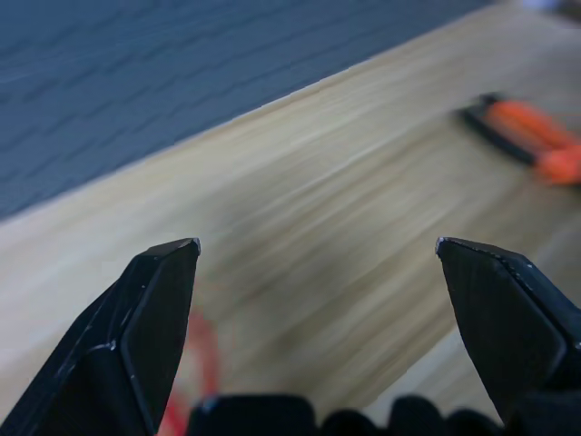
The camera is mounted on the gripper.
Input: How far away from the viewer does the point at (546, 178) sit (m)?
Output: roughly 0.281 m
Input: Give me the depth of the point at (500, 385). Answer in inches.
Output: roughly 3.0 in
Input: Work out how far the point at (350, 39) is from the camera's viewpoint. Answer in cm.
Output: roughly 36.0 cm
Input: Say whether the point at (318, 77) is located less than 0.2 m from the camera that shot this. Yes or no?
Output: no
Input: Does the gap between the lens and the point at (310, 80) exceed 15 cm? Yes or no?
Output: yes
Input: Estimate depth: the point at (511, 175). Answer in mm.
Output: roughly 289 mm
